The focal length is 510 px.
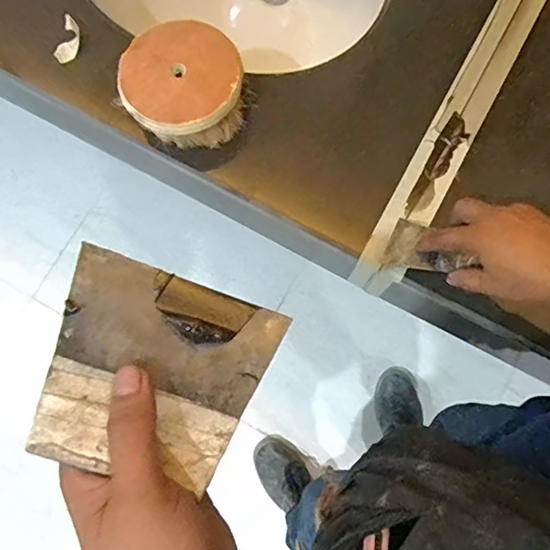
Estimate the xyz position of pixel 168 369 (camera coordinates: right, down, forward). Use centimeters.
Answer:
(-5.3, 4.7, 25.4)

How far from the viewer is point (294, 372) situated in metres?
1.389

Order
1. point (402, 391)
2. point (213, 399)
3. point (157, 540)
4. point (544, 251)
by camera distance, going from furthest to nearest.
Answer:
point (402, 391), point (544, 251), point (213, 399), point (157, 540)

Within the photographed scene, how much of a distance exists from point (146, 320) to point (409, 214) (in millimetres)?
393

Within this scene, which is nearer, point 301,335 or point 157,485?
point 157,485

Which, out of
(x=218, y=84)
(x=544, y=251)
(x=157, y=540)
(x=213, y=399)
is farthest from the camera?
(x=218, y=84)

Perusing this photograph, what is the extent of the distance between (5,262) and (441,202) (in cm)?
128.9

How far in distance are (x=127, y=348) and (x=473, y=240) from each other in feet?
1.066

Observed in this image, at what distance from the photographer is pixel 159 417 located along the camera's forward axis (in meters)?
0.247

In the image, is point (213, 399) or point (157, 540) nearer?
point (157, 540)

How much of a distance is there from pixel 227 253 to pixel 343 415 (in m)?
0.551

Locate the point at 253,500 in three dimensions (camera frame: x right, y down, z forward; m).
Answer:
(-0.054, 0.579, 1.315)

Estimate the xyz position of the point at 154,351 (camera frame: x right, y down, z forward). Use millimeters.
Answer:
(-60, 38, 255)

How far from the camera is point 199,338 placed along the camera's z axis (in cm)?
25.3

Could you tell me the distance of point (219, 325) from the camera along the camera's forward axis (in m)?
0.261

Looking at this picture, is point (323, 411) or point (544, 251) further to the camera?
point (323, 411)

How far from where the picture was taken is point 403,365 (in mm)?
1356

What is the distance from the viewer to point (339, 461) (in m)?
1.309

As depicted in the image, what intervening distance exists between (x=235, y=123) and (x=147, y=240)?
1.007m

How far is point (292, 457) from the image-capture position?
1278 mm

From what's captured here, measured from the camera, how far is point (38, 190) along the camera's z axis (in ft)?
4.977

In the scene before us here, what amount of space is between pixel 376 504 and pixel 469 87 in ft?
1.664

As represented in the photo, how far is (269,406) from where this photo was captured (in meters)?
1.381
